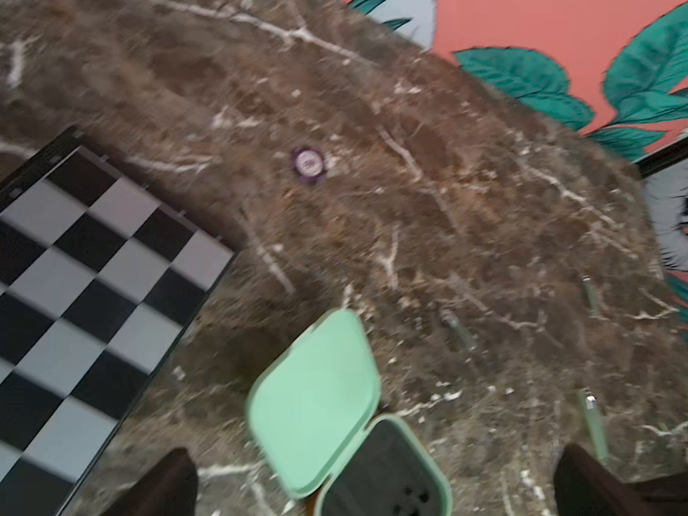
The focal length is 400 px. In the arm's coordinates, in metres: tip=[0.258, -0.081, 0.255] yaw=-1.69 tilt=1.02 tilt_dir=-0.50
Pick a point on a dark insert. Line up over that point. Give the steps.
Dark insert: at (380, 512)
Spot straight below the gripper: (198, 452)
Offset right in the picture ~ 0.145 m
Offset up in the picture ~ -0.042 m
Picture right, in the arm's axes = (cos(yaw), sin(yaw)) = (cos(-1.69), sin(-1.69)) = (-0.119, -0.993)
Picture up, in the arm's axes = (-sin(yaw), cos(yaw)) = (0.993, -0.119)
Move = offset right * picture right + offset up * picture up = 0.145 * (-0.119, -0.993) + (-0.042) * (0.993, -0.119) = (-0.059, -0.139) m
Target = tip + move = (0.258, -0.081) + (-0.059, -0.139) = (0.199, -0.220) m
Distance to move = sqrt((-0.059)**2 + (-0.139)**2) = 0.151 m
Already lined up (within 0.02 m)? 0.151 >= 0.02, so no
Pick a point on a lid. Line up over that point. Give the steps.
Lid: at (314, 396)
Spot straight below the gripper: (198, 452)
Offset right in the picture ~ 0.065 m
Offset up in the picture ~ 0.034 m
Picture right, in the arm's axes = (cos(yaw), sin(yaw)) = (cos(-1.69), sin(-1.69)) = (-0.119, -0.993)
Picture up, in the arm's axes = (-sin(yaw), cos(yaw)) = (0.993, -0.119)
Move = offset right * picture right + offset up * picture up = 0.065 * (-0.119, -0.993) + 0.034 * (0.993, -0.119) = (0.026, -0.069) m
Target = tip + move = (0.258, -0.081) + (0.026, -0.069) = (0.284, -0.150) m
Distance to move = sqrt(0.026**2 + (-0.069)**2) = 0.074 m
Already lined up (within 0.02 m)? 0.074 >= 0.02, so no
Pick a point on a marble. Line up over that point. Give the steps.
Marble: at (15, 19)
Spot straight below the gripper: (198, 452)
Offset right in the picture ~ -0.190 m
Offset up in the picture ~ 0.289 m
Picture right, in the arm's axes = (cos(yaw), sin(yaw)) = (cos(-1.69), sin(-1.69)) = (-0.119, -0.993)
Picture up, in the arm's axes = (-sin(yaw), cos(yaw)) = (0.993, -0.119)
Move = offset right * picture right + offset up * picture up = -0.190 * (-0.119, -0.993) + 0.289 * (0.993, -0.119) = (0.310, 0.154) m
Target = tip + move = (0.258, -0.081) + (0.310, 0.154) = (0.568, 0.073) m
Distance to move = sqrt(0.310**2 + 0.154**2) = 0.346 m
Already lined up (within 0.02 m)? 0.346 >= 0.02, so no
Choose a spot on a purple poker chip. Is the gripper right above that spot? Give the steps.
Purple poker chip: at (310, 168)
Spot straight below the gripper: (198, 452)
Offset right in the picture ~ 0.063 m
Offset up in the picture ~ 0.246 m
Picture right, in the arm's axes = (cos(yaw), sin(yaw)) = (cos(-1.69), sin(-1.69)) = (-0.119, -0.993)
Picture up, in the arm's axes = (-sin(yaw), cos(yaw)) = (0.993, -0.119)
Move = offset right * picture right + offset up * picture up = 0.063 * (-0.119, -0.993) + 0.246 * (0.993, -0.119) = (0.237, -0.092) m
Target = tip + move = (0.258, -0.081) + (0.237, -0.092) = (0.495, -0.173) m
Distance to move = sqrt(0.237**2 + (-0.092)**2) = 0.254 m
Lined up (within 0.02 m)? 0.254 >= 0.02, so no
